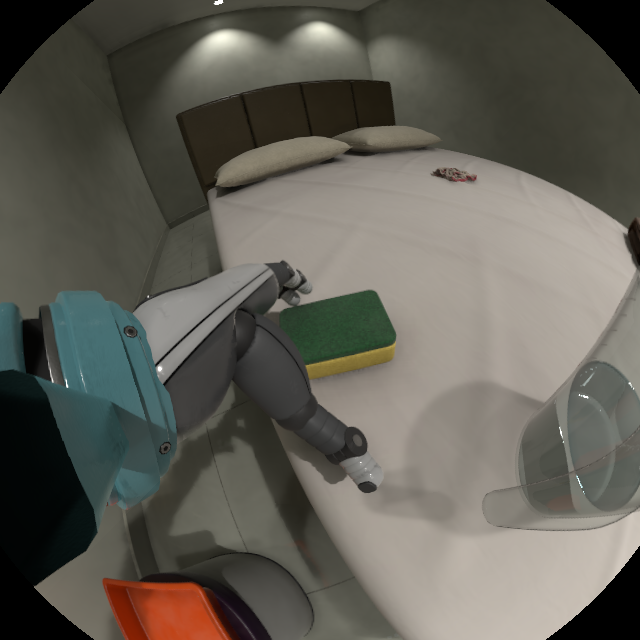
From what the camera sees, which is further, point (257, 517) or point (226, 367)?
point (257, 517)

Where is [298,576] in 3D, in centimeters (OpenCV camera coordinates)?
(-5.1, 61.3, 32.0)

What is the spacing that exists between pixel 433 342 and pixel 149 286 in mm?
1789

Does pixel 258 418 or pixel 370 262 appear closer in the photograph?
pixel 370 262

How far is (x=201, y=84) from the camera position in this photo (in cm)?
146.2

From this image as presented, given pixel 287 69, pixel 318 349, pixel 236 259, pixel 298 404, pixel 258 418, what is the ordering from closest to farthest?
pixel 298 404 < pixel 318 349 < pixel 236 259 < pixel 258 418 < pixel 287 69

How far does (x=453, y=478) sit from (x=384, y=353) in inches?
4.51

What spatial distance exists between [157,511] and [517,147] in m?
3.406

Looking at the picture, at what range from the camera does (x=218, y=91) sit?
161.8cm

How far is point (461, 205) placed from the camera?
1.313ft

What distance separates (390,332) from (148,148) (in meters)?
3.205

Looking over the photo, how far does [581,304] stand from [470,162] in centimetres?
97.0

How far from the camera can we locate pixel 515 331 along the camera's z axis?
0.189 meters

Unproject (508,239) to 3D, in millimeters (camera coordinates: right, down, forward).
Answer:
(329, -140, 303)

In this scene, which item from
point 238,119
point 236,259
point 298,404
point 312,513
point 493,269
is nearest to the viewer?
point 298,404

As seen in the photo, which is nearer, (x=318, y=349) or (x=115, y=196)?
(x=318, y=349)

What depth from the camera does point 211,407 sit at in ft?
0.212

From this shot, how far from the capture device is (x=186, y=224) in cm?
234.7

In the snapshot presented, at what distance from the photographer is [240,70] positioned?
1.523 m

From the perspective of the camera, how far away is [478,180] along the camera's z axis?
0.552 metres

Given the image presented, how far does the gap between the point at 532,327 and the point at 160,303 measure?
31.0 cm

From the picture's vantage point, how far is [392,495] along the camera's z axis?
0.411ft

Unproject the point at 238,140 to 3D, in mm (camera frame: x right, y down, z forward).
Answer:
(-458, -1009, 1002)
